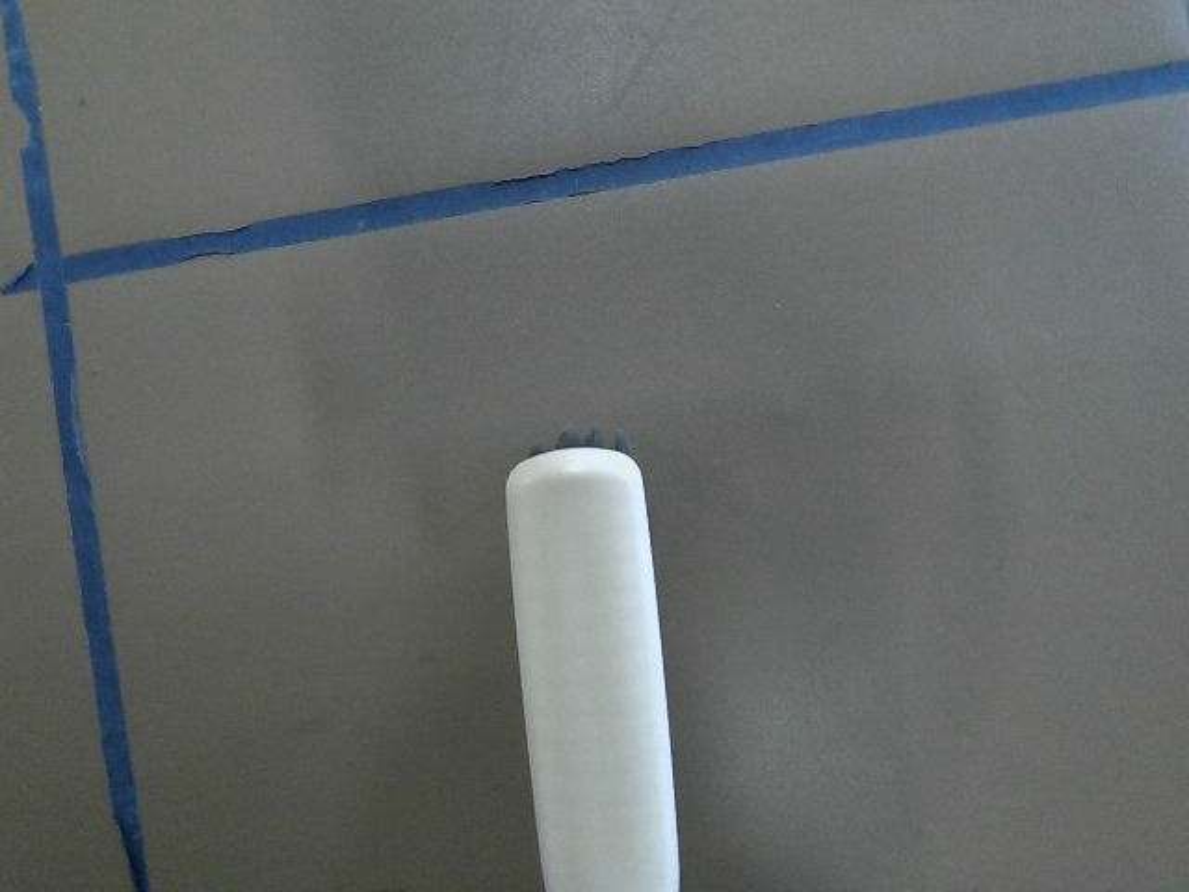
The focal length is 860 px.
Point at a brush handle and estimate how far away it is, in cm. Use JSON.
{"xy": [584, 590], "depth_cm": 23.7}
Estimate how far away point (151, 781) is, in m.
0.305
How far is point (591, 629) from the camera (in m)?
0.236
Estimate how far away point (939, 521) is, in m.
0.289
